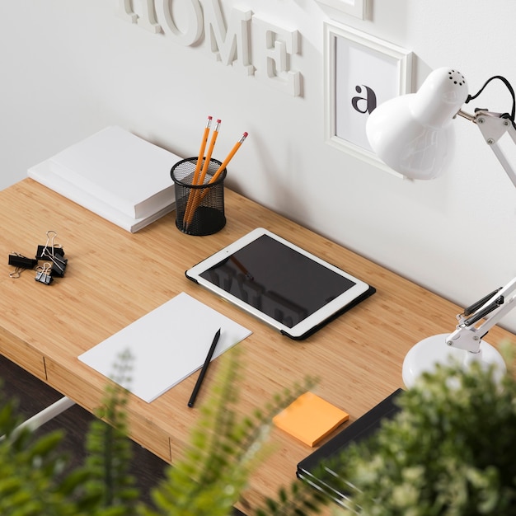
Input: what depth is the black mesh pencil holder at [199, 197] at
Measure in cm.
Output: The camera is 204.7 centimeters from the black mesh pencil holder at [199, 197].
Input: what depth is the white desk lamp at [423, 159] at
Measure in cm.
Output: The camera is 160.3 centimeters from the white desk lamp at [423, 159].
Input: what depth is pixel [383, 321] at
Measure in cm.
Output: The camera is 190.8 centimeters from pixel [383, 321].
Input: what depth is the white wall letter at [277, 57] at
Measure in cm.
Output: The camera is 196.8 centimeters from the white wall letter at [277, 57].
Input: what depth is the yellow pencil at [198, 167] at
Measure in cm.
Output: The camera is 206.2 centimeters from the yellow pencil at [198, 167].
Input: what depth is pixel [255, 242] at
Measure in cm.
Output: The camera is 204.0 centimeters from pixel [255, 242].
